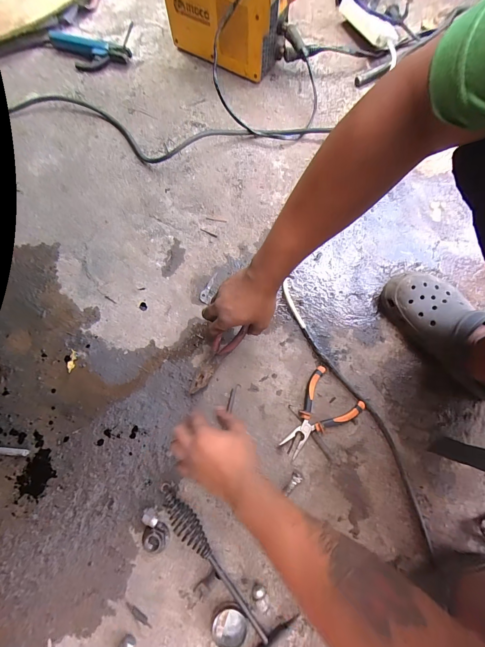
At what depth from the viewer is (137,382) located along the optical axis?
518 millimetres

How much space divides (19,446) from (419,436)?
65.7 cm

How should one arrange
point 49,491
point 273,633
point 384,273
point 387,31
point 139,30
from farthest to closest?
point 139,30
point 387,31
point 384,273
point 49,491
point 273,633

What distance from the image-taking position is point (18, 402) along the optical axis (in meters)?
0.51

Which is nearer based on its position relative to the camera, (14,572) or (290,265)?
(290,265)

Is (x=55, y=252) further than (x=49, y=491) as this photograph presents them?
Yes

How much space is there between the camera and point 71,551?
0.45 m

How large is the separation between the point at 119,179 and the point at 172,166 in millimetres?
113

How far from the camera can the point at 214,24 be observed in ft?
2.03

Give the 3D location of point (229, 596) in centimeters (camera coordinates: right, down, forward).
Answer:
(-1.8, 39.2, 42.8)

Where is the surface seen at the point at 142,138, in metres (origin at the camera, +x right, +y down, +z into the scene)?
(-0.220, -0.406, 0.654)

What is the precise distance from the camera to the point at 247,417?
0.50 meters

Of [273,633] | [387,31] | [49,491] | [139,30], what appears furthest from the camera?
[139,30]

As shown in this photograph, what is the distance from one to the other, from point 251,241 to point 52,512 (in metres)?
0.57

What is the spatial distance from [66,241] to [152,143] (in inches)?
11.10

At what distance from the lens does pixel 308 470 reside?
0.48m

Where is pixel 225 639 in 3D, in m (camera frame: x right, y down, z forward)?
(-0.023, 0.440, 0.416)

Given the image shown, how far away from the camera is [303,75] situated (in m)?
0.68

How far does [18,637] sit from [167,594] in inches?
8.56

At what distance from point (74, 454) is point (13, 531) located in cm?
13.6

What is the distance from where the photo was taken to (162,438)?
49.2 cm

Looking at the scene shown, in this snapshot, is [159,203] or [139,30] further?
[139,30]

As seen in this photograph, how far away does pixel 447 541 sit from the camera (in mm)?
445
